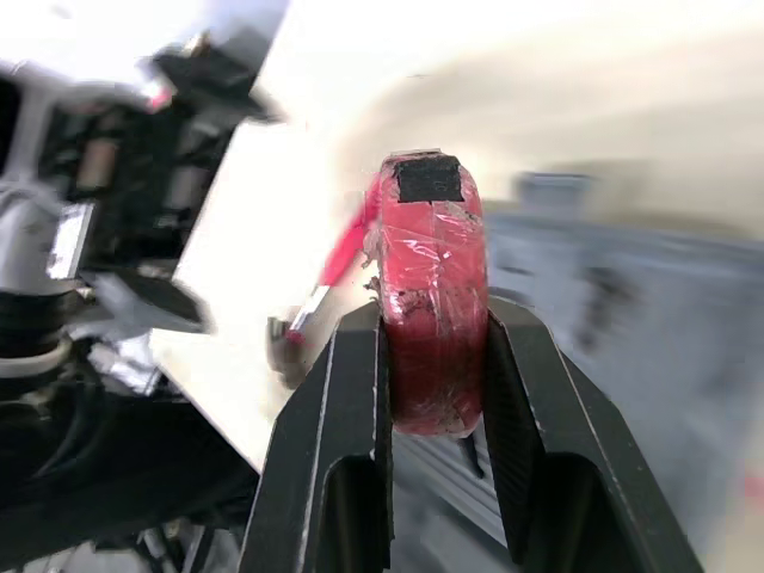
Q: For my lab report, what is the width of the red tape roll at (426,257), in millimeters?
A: 18 millimeters
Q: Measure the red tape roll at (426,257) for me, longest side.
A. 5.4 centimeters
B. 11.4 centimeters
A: A.
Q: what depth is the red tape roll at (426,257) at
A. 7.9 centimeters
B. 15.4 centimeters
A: A.
